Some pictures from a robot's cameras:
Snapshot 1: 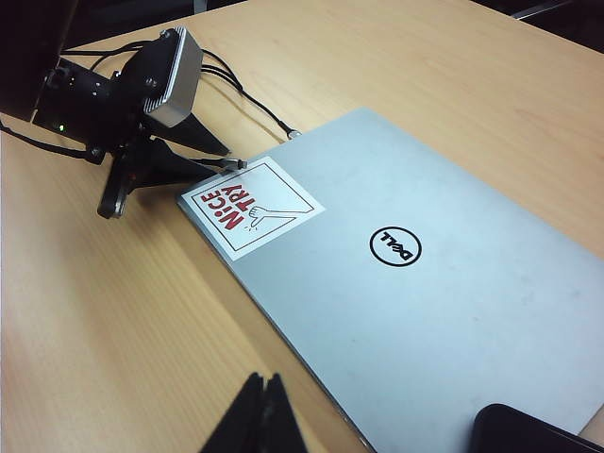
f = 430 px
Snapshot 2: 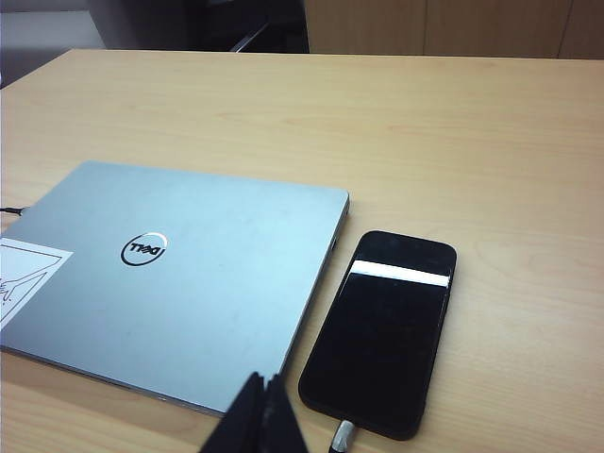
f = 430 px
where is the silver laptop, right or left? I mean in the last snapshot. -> left
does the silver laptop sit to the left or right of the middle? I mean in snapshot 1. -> right
